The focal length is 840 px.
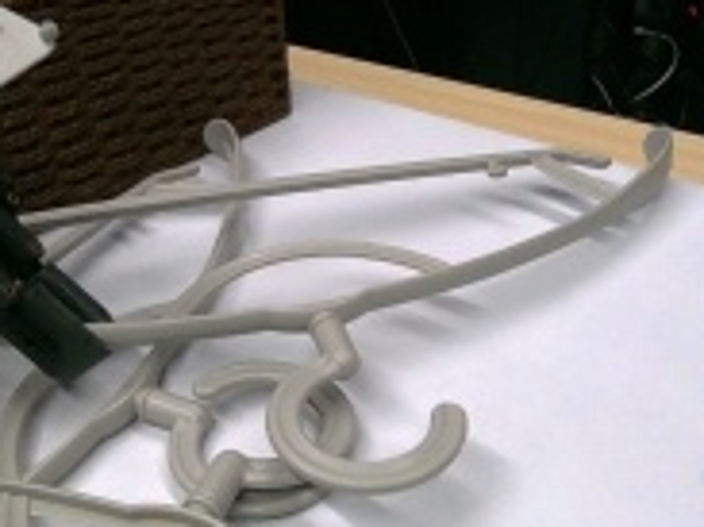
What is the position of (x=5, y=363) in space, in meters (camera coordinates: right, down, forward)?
(-0.151, 0.044, 0.349)

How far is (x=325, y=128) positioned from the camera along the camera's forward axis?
532mm

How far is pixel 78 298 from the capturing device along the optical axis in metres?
0.31

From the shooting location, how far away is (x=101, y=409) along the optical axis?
308mm

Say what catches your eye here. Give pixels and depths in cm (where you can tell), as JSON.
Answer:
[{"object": "grey plastic hangers", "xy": [267, 401]}, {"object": "brown woven basket", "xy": [148, 5], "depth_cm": 44.8}]

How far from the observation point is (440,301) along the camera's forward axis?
370mm

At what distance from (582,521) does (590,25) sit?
51.56 inches

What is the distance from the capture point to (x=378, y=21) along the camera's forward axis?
161.1 centimetres

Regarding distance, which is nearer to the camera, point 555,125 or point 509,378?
point 509,378

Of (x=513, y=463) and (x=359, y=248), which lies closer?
(x=513, y=463)

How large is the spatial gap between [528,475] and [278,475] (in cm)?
8.3

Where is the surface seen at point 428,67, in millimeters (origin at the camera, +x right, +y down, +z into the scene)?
(142, -376, 1633)

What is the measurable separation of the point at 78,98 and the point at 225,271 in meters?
0.13

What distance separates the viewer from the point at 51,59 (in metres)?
0.42

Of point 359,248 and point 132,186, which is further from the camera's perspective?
point 132,186

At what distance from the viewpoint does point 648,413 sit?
0.31 meters

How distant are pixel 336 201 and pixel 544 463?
8.01 inches

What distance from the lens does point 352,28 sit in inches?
62.88
